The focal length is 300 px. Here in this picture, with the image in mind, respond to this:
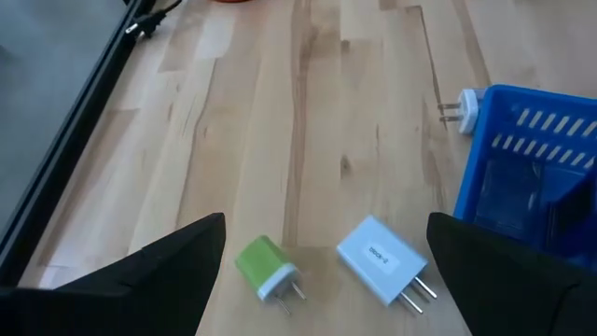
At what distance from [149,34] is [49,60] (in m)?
2.102

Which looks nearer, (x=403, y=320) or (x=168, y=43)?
(x=403, y=320)

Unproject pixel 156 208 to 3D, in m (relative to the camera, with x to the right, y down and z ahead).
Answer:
(-0.128, 0.033, 0.266)

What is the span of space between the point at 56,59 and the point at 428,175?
246.1cm

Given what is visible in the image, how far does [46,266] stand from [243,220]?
0.181 metres

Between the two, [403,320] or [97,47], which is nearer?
[403,320]

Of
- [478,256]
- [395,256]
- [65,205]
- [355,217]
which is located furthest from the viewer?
[65,205]

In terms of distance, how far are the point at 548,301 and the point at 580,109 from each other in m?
0.175

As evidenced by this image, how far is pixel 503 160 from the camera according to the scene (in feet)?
0.699

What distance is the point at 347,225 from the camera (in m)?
0.226

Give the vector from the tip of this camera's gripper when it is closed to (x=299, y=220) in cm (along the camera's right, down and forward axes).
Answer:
(-1.1, 2.0, 12.5)

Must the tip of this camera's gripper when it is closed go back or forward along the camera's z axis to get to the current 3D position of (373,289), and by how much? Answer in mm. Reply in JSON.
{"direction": "forward", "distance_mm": 74}

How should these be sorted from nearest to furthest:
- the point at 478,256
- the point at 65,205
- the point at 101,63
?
the point at 478,256
the point at 65,205
the point at 101,63

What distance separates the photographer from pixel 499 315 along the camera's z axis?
0.244 ft

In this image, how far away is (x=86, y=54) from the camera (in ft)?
6.525

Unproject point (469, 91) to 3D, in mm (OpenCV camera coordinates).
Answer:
(128, -61, 228)

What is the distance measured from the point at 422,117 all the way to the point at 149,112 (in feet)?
0.917

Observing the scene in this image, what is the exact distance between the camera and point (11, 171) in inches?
63.34

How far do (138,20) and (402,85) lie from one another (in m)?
0.342

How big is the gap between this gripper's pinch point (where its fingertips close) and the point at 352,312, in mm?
117

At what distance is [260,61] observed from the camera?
33.4 centimetres

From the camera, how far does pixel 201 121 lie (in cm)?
30.7

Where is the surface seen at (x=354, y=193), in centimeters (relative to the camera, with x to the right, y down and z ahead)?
(4.1, 1.8, 23.7)

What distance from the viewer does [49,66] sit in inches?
73.77

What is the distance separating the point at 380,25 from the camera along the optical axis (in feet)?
1.063

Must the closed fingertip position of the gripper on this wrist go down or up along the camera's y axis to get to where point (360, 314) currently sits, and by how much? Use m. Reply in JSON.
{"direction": "down", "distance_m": 0.074}

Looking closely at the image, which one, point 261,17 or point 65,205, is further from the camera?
point 261,17
